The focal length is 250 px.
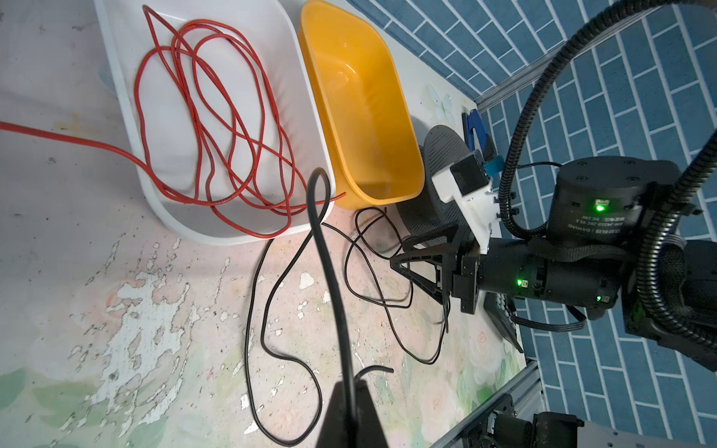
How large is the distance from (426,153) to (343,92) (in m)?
0.16

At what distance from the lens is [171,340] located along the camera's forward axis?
202 mm

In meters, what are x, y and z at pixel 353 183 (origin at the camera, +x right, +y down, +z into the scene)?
(-0.007, -0.041, 0.292)

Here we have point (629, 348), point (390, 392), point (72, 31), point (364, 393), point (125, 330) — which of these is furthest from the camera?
point (629, 348)

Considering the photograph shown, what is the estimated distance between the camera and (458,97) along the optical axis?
72.8cm

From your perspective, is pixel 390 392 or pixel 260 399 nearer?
pixel 260 399

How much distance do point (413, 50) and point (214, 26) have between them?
0.49 meters

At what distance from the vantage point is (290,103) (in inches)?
11.78

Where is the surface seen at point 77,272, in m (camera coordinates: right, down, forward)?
(-0.210, 0.033, 0.178)

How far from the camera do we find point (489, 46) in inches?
26.53

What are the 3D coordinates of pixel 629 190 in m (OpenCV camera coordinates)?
(0.186, -0.021, 0.185)

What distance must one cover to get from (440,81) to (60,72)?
0.68m

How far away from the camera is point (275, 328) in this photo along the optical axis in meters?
0.26

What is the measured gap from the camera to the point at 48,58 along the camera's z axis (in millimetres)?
201

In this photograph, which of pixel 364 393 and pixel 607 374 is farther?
pixel 607 374

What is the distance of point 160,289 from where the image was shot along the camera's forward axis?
20.7 centimetres

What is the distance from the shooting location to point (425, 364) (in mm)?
400

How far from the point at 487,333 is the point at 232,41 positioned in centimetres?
65.3

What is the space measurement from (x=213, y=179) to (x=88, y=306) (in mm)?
137

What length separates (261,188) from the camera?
28.3 cm

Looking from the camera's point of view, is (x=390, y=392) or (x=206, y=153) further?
(x=390, y=392)

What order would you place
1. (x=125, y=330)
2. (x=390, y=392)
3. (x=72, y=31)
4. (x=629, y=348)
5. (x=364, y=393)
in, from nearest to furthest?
(x=364, y=393)
(x=125, y=330)
(x=72, y=31)
(x=390, y=392)
(x=629, y=348)

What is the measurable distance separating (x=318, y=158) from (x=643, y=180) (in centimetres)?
26.3
